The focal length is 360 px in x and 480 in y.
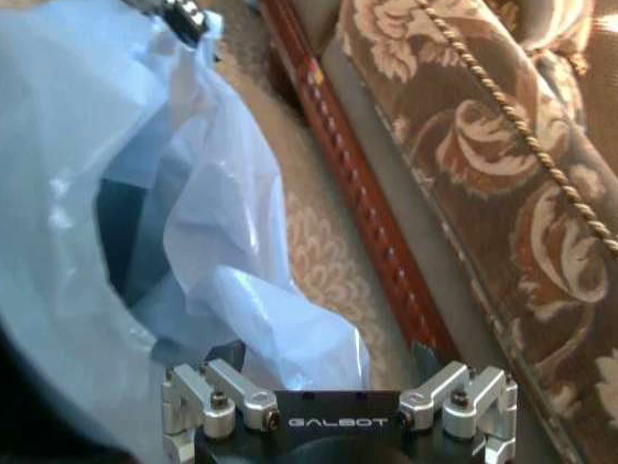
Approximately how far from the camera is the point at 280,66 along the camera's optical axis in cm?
101.1

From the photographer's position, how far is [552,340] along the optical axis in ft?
1.616

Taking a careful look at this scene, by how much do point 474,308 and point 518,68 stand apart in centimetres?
31.0

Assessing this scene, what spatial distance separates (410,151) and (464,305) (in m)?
0.236

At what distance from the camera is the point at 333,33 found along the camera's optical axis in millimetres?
863

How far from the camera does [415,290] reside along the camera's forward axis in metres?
0.717

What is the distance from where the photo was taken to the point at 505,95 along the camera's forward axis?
0.555 metres

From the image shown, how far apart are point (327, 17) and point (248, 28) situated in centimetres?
35.3

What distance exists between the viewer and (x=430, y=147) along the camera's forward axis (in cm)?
61.0

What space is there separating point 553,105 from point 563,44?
718 millimetres

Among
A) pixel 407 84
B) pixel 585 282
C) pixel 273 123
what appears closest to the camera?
pixel 585 282

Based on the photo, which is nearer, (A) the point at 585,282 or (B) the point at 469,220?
(A) the point at 585,282

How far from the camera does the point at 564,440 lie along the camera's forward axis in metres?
0.481

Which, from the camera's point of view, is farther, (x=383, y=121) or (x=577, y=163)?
(x=383, y=121)

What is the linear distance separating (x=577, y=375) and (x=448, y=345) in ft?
0.734

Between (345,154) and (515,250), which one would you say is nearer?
(515,250)

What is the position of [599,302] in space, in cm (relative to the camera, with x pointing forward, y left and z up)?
(46.8, -38.3, -7.0)

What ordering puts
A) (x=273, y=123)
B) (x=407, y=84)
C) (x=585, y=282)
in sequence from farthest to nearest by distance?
(x=273, y=123) > (x=407, y=84) > (x=585, y=282)

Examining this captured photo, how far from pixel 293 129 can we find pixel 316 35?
0.199m

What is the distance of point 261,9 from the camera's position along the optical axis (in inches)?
39.28

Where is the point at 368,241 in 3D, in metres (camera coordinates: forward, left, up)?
(0.782, -0.129, -0.016)

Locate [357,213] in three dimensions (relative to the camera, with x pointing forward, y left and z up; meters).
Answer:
(0.802, -0.108, 0.032)

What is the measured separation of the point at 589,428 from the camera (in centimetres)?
46.3
